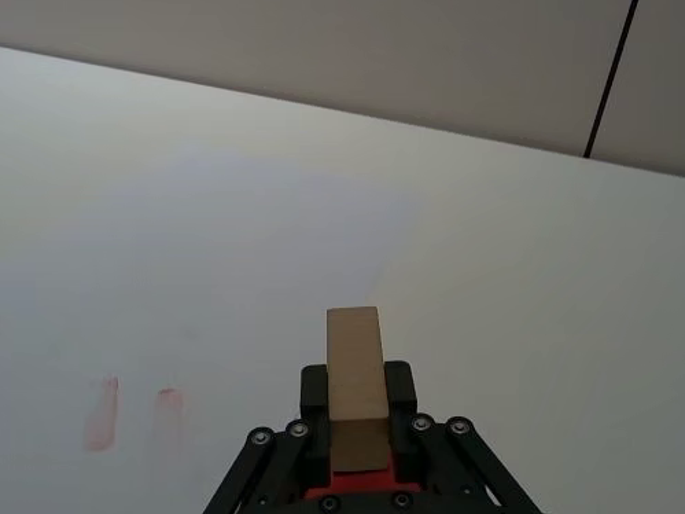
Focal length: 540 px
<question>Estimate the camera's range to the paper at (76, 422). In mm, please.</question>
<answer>Its depth is about 238 mm.</answer>
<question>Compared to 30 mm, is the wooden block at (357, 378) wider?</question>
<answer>No</answer>
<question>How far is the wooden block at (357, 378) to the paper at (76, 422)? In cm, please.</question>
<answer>Estimated: 15 cm.</answer>
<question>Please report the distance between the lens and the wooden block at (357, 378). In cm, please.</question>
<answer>The camera is 17 cm from the wooden block at (357, 378).</answer>
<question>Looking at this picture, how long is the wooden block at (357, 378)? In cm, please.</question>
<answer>Estimated 5 cm.</answer>
